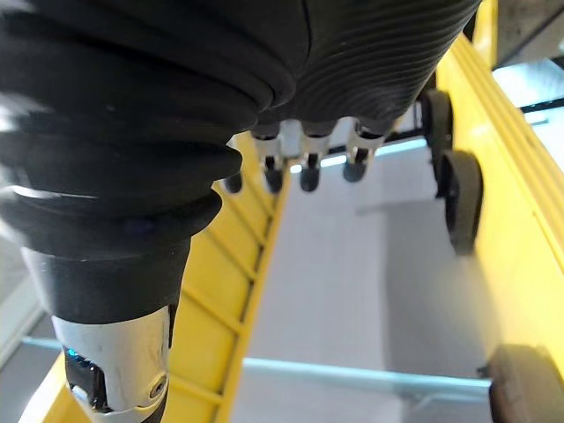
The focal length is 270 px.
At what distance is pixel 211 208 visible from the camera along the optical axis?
0.224 ft

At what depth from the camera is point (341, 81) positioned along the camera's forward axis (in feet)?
0.248

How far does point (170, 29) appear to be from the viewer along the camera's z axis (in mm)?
37

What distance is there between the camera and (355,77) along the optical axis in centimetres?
7.4

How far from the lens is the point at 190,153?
0.055 m

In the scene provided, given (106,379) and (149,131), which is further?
(106,379)

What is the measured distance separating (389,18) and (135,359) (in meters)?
0.102

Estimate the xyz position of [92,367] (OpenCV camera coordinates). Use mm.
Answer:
(-45, 35, 66)

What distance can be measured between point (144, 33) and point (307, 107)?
6.2 centimetres

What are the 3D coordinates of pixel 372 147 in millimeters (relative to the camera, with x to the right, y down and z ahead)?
(51, -40, 141)

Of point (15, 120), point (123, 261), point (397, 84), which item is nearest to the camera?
point (15, 120)

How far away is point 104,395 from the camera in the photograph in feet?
0.235

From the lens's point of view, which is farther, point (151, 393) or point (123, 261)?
point (151, 393)

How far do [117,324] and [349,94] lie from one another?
8.9cm

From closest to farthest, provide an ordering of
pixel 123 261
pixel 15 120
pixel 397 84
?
1. pixel 15 120
2. pixel 123 261
3. pixel 397 84

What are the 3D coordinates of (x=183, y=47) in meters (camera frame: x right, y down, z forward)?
(-0.014, -0.027, 0.041)

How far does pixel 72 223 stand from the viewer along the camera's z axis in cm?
4.7

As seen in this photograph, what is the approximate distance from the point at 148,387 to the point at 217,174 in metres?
0.066

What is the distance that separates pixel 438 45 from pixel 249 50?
0.051 metres

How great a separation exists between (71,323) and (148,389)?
0.109ft

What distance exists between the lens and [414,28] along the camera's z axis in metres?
0.061

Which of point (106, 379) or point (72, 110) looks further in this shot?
point (106, 379)

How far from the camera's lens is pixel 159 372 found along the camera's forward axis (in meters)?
0.079
